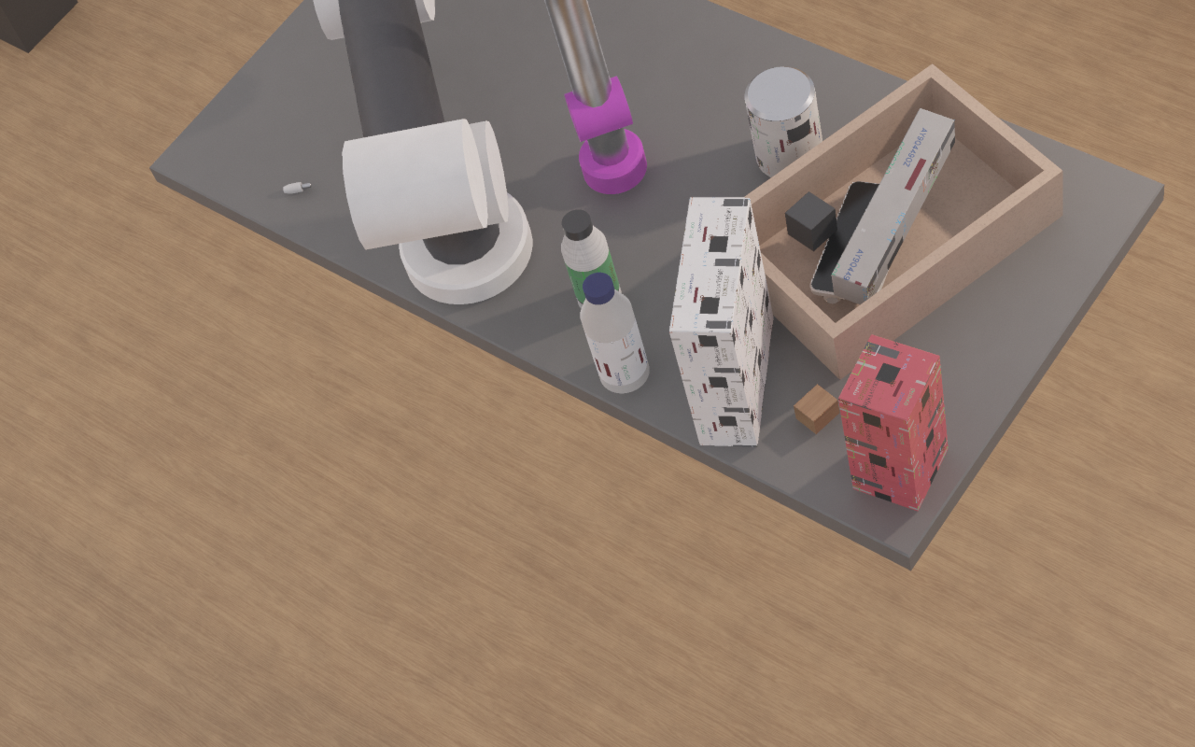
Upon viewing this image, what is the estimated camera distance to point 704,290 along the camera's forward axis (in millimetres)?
2074

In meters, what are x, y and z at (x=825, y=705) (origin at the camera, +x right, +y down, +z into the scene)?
(0.314, 0.457, 3.044)

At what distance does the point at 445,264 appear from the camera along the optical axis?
2.365 metres

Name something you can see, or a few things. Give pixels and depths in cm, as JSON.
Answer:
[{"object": "box", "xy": [893, 207], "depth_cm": 223.1}, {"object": "plug", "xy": [296, 188], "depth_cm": 249.6}]

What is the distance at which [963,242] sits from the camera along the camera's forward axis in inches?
87.05

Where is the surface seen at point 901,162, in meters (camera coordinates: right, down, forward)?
(0.310, -0.215, 2.252)

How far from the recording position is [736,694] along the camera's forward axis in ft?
10.097

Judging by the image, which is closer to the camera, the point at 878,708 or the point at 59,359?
the point at 878,708

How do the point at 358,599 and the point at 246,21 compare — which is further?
the point at 246,21

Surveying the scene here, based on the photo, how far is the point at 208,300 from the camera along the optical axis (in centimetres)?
363.4

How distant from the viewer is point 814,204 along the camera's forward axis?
2282 mm

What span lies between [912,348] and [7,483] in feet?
6.288

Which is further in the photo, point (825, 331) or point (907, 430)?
point (825, 331)

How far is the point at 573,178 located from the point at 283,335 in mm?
1231

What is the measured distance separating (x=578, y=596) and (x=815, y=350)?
3.446ft

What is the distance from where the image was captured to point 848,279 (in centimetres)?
220.3

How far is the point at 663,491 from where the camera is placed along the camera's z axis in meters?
3.278

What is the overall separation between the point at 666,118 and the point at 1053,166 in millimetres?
453
